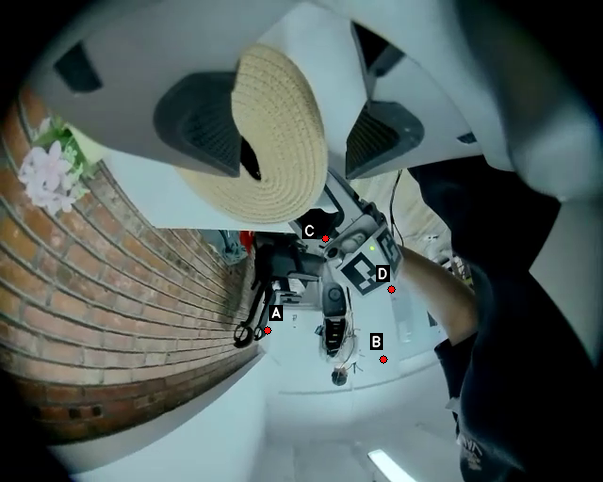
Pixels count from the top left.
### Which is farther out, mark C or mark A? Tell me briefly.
Mark A sits farther back.

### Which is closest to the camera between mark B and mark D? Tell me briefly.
Mark B, it seems.

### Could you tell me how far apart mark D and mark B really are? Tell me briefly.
Straight line: 1.40 m.

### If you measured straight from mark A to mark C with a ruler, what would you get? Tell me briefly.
My estimate is 2.42 m.

